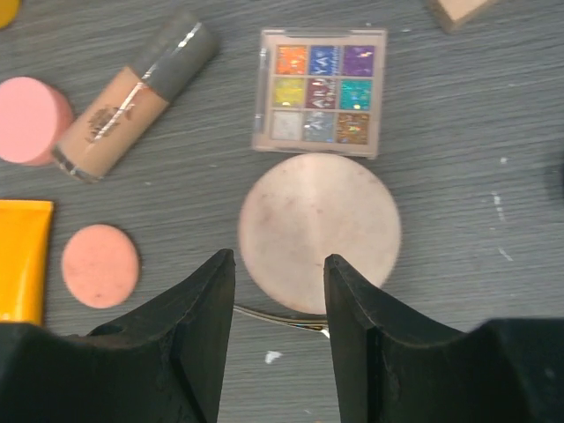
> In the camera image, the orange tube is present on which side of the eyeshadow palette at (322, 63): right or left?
Left.
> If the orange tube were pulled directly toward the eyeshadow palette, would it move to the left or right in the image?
Right.
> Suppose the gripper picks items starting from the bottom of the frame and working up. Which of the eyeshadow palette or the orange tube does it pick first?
The orange tube.
